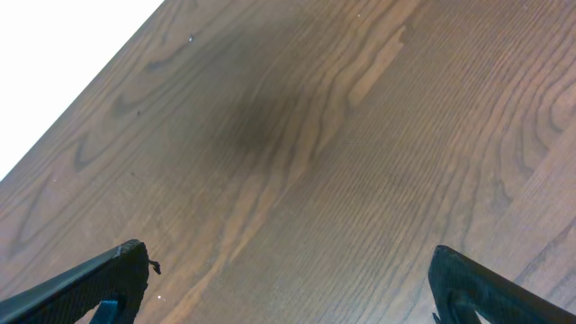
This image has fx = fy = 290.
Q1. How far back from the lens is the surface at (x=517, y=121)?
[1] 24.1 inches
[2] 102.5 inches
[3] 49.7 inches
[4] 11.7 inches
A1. 4

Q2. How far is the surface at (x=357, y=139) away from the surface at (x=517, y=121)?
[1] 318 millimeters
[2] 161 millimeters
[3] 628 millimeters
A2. 2

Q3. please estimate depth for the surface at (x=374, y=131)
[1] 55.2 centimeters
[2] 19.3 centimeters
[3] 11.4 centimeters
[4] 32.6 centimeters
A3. 4

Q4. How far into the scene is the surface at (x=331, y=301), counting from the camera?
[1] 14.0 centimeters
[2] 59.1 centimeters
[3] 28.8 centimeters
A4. 3

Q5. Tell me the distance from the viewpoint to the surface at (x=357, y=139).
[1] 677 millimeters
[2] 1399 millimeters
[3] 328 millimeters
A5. 3

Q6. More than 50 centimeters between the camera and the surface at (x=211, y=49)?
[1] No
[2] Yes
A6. 1

